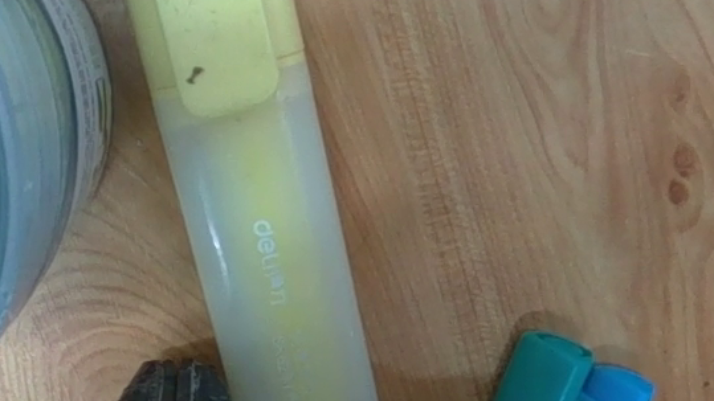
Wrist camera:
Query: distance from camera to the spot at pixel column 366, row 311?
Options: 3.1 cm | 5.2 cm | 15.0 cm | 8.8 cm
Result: 15.0 cm
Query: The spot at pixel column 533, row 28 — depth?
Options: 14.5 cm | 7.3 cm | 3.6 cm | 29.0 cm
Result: 14.5 cm
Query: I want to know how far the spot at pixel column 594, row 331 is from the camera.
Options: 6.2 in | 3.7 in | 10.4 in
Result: 6.2 in
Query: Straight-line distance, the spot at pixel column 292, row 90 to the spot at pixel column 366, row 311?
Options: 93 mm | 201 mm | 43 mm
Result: 43 mm
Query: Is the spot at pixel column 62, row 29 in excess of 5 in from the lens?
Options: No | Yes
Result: No
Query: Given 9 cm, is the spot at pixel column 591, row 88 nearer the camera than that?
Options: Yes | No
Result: No
